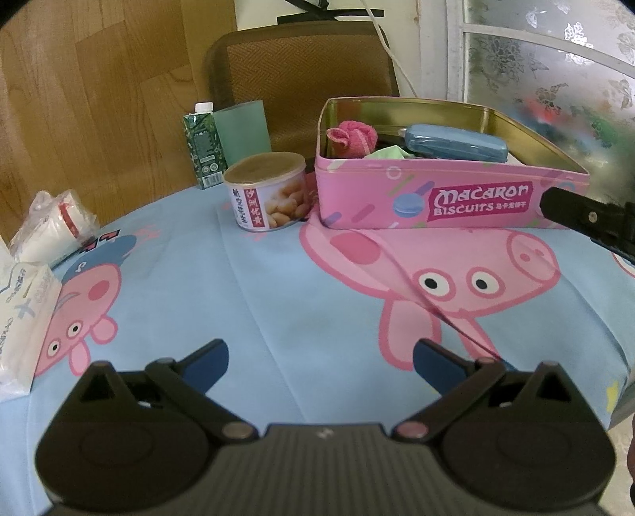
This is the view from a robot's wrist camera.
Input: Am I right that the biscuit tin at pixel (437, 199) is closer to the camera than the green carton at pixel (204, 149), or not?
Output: Yes.
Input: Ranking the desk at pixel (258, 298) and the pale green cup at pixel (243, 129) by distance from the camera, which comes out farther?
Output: The pale green cup.
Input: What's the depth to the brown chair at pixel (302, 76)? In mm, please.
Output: 426 mm.
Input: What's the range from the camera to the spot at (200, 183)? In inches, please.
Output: 16 in.
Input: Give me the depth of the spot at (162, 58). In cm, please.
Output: 31 cm.
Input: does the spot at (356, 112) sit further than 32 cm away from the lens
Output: Yes.
